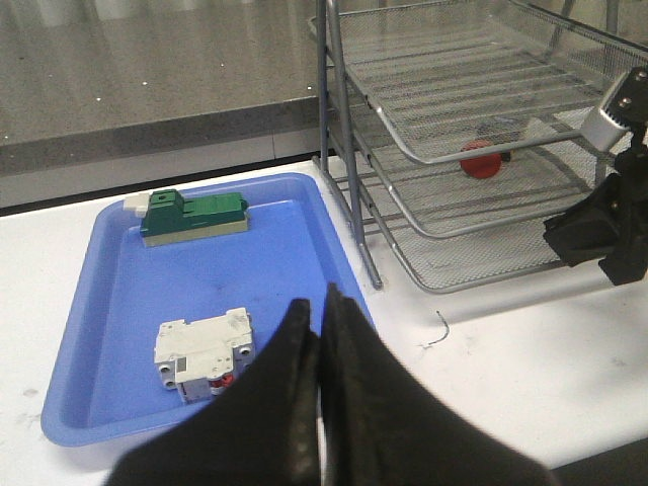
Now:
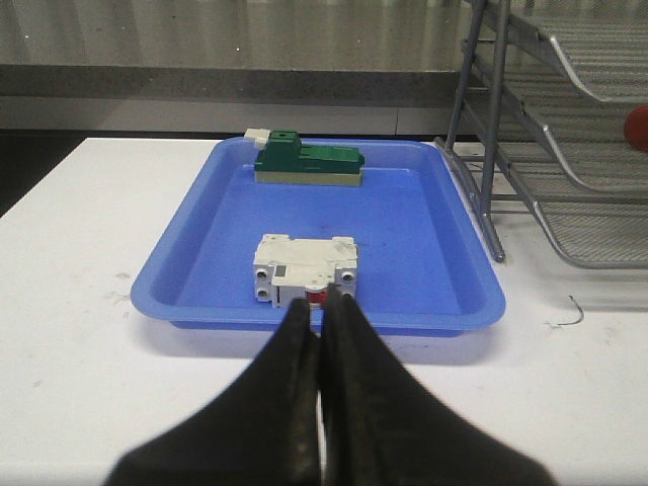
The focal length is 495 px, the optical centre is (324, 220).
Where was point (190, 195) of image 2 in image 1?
[80, 288]
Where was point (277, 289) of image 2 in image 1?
[182, 385]
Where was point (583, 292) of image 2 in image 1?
[447, 304]
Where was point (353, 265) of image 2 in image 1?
[248, 340]
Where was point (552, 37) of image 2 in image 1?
[379, 109]
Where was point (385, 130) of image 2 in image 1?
[264, 157]
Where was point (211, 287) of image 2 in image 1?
[120, 384]
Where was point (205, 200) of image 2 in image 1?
[96, 288]
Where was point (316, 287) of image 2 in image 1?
[216, 374]
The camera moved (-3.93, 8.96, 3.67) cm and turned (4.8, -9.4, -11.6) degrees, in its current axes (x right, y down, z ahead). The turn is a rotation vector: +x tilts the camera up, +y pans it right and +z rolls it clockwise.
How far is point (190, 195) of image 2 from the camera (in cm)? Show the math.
Match in image 1: (80, 288)
Lens distortion: small
Corrected for the turn = (80, 288) rotated by (-4.8, 9.4, 11.6) degrees = (160, 285)
Disparity in y = 285 - 195 = 90 px
Pixels from centre = 285 - 220 = 65 px
Depth = (focal length * move down - pixels from centre * move ahead) / disparity = (495 * 8.96 - 65 * 3.67) / 90 = (4435.2 - 238.55) / 90 = 4196.65 / 90 = 46.6 cm
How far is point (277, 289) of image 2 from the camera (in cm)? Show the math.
Match in image 1: (182, 385)
Lens distortion: small
Corrected for the turn = (182, 385) rotated by (-4.8, 9.4, 11.6) degrees = (230, 401)
Disparity in y = 401 - 289 = 112 px
Pixels from centre = 401 - 220 = 181 px
Depth = (focal length * move down - pixels from centre * move ahead) / disparity = (495 * 8.96 - 181 * 3.67) / 112 = (4435.2 - 664.27) / 112 = 3770.93 / 112 = 33.7 cm
